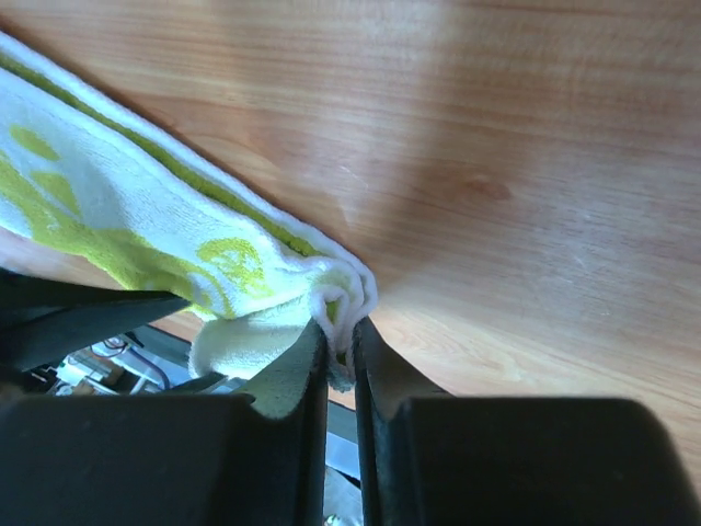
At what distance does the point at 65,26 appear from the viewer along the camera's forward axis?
99 millimetres

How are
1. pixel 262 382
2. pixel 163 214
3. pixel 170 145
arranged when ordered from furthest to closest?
1. pixel 163 214
2. pixel 170 145
3. pixel 262 382

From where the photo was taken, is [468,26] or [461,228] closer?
[468,26]

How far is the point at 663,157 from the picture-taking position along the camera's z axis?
65mm

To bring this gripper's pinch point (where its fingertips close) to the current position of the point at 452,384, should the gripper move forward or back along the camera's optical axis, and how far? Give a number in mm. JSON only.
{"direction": "forward", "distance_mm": 38}

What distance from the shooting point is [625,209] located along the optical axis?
0.250 ft

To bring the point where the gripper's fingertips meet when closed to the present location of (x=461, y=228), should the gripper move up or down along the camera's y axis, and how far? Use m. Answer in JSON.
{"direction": "up", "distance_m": 0.028}

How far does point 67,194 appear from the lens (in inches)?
6.01

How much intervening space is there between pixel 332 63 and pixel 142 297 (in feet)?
0.496

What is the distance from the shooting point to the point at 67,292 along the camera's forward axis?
0.164 meters

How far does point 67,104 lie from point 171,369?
18.02 inches

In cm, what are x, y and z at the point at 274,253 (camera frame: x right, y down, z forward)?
(-2.1, -0.2, 12.8)

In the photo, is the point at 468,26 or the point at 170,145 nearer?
the point at 468,26

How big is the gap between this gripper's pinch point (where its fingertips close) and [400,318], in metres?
0.021

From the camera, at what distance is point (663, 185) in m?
0.069

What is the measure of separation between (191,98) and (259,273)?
0.060 m

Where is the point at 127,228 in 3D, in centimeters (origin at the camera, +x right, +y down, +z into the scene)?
(-7.9, -1.2, 15.3)

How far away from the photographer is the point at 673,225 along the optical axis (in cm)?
7.4

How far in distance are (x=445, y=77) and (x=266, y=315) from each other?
0.405ft

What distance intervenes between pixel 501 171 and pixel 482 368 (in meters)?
0.101

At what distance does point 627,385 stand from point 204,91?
0.143 m

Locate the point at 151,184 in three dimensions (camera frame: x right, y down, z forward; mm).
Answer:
(-58, -23, 127)

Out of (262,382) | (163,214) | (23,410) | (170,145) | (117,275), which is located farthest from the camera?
(117,275)

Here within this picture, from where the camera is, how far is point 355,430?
0.370 metres

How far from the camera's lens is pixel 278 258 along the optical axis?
128 mm

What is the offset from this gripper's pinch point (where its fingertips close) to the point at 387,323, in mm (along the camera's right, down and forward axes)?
(17, 4, 14)

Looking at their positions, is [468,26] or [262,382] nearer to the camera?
[468,26]
